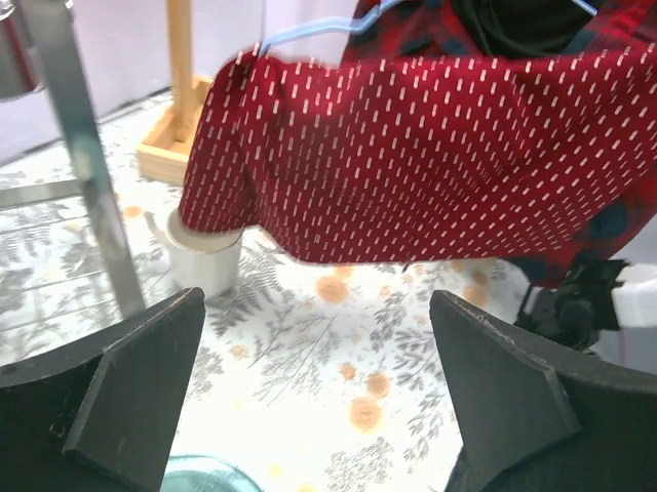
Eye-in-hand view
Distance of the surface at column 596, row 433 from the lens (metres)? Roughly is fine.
It's about 0.06 metres away.
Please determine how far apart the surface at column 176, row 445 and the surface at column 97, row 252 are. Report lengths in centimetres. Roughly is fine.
~27 centimetres
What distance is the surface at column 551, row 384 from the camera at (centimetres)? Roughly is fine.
The surface at column 551, row 384 sits about 7 centimetres away.
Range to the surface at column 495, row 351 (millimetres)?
The surface at column 495, row 351 sits about 97 millimetres away.
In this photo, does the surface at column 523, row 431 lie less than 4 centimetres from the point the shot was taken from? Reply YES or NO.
NO
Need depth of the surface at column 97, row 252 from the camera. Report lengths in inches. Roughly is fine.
Somewhere near 20 inches.
